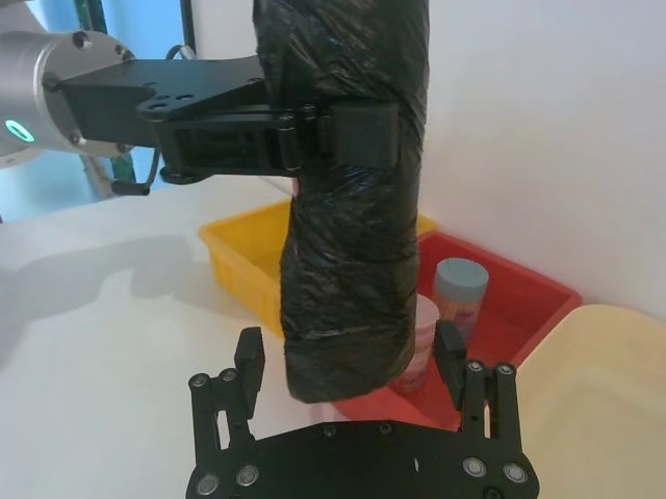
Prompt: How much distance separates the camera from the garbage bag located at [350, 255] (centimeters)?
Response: 14.8 cm.

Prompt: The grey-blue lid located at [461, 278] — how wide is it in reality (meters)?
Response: 0.046 m.

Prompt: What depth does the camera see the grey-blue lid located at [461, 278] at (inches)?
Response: 15.1 in.

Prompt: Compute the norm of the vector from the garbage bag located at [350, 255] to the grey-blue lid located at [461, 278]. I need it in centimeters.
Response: 26.3 cm.

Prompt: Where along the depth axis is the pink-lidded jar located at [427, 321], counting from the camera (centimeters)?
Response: 32.9 cm.

